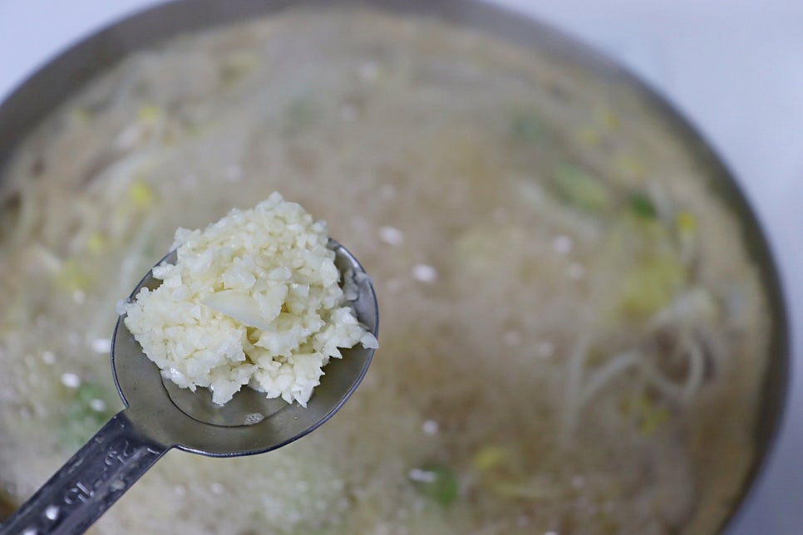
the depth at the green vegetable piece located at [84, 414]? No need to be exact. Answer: About 27 cm
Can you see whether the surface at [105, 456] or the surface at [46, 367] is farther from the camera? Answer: The surface at [46, 367]
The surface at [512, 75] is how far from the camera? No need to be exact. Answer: About 36 cm
